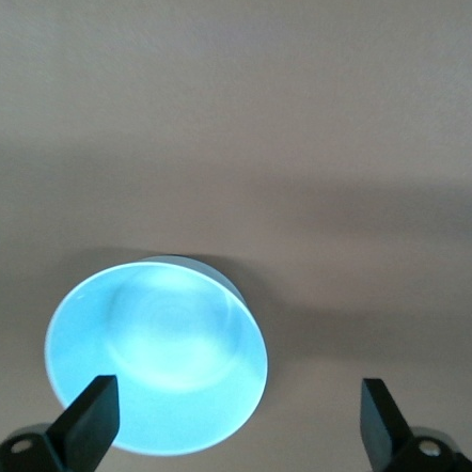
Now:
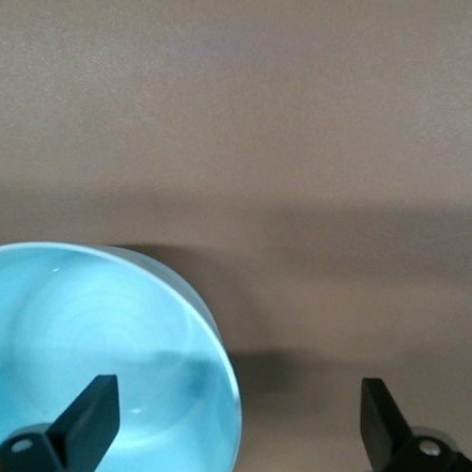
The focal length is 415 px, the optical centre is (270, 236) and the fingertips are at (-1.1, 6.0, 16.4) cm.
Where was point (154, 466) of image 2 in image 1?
[205, 399]
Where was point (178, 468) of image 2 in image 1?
[224, 398]
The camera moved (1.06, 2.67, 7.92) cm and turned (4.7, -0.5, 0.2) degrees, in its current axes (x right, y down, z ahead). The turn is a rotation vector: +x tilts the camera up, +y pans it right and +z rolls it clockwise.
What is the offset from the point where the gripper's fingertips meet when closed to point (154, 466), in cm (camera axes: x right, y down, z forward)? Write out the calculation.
In image 1: (205, 399)
Lens distortion: small
With the camera's turn undone = (205, 399) rotated by (-4.7, 0.5, -0.2) degrees = (207, 440)
Disparity in x = 207 − 154 = 53 px
Pixels from centre = 207 − 270 = -63 px
Depth = (focal length × move right − pixels from centre × move ahead) ÷ disparity = (415 × 1.06 − (-63) × 7.92) ÷ 53 = (439.9 − (-498.96)) ÷ 53 = 938.86 ÷ 53 = 17.7 cm
Right of the camera = (x − centre x) × depth ÷ focal length = (154 − 270) × 17.7 ÷ 415 = -4.9 cm
Down from the camera = (y − centre y) × depth ÷ focal length = (466 − 236) × 17.7 ÷ 415 = 9.8 cm
From the fingertips = (right, down, depth) − fingertips = (-4.9, 9.8, 17.7) − (-1.1, 6.0, 16.4) = (-3.8, 3.8, 1.3) cm
Would closing now pinch that exact spot? no
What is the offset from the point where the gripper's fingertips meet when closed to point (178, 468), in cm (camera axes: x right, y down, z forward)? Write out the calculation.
In image 1: (224, 398)
Lens distortion: small
With the camera's turn undone = (224, 398) rotated by (-4.7, 0.5, -0.2) degrees = (227, 439)
Disparity in x = 227 − 178 = 49 px
Pixels from centre = 227 − 270 = -43 px
Depth = (focal length × move right − pixels from centre × move ahead) ÷ disparity = (415 × 1.06 − (-43) × 7.92) ÷ 49 = (439.9 − (-340.56)) ÷ 49 = 780.46 ÷ 49 = 15.9 cm
Right of the camera = (x − centre x) × depth ÷ focal length = (178 − 270) × 15.9 ÷ 415 = -3.5 cm
Down from the camera = (y − centre y) × depth ÷ focal length = (468 − 236) × 15.9 ÷ 415 = 8.9 cm
From the fingertips = (right, down, depth) − fingertips = (-3.5, 8.9, 15.9) − (-1.1, 6.0, 16.4) = (-2.4, 2.9, -0.5) cm
Would closing now pinch that exact spot? no
